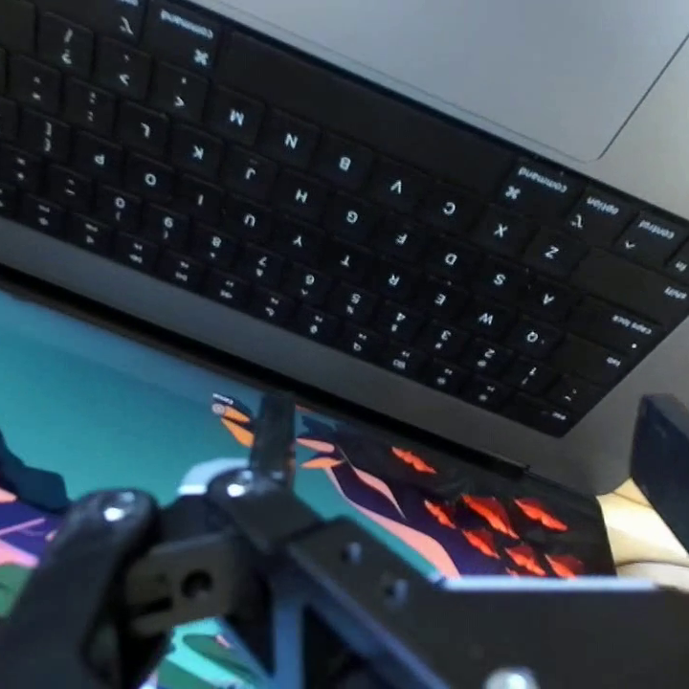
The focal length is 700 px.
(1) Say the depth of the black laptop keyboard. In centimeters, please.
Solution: Estimated at 23.9 cm.
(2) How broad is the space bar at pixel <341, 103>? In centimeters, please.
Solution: I'd say 1.6 cm.
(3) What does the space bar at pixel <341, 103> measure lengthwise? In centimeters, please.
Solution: 9.6 cm.
